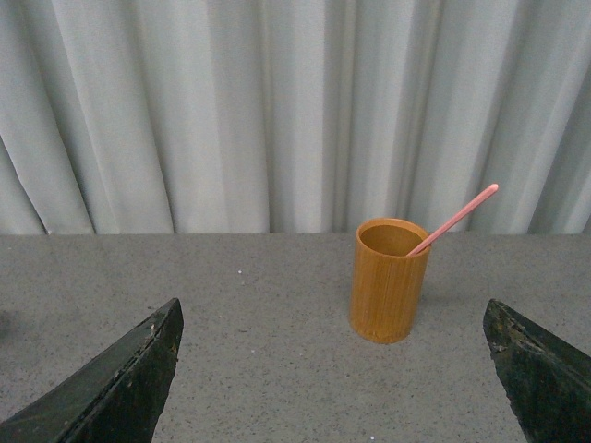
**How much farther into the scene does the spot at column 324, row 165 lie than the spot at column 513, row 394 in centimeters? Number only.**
50.6

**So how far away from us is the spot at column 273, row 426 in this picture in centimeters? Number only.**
35.2

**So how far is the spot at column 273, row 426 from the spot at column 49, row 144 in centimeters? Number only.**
52.4

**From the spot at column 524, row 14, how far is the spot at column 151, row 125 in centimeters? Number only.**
56.4

